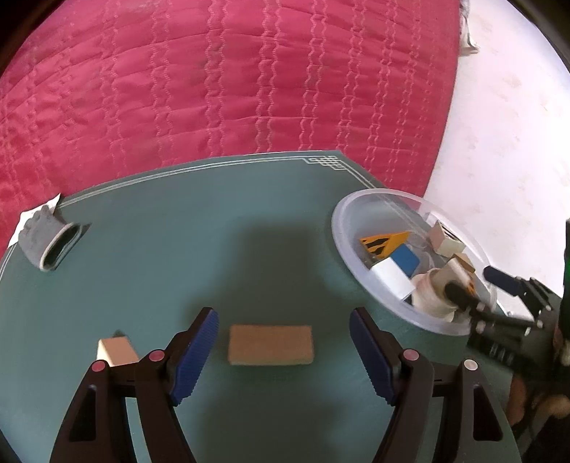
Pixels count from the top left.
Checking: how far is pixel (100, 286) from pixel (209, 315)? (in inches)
Looks like 6.8 inches.
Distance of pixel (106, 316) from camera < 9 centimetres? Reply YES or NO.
NO
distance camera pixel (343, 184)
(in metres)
Its depth is about 0.369 metres.
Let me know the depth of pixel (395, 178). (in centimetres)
It's about 64.9 centimetres away.
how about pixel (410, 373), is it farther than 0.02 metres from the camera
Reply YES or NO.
YES
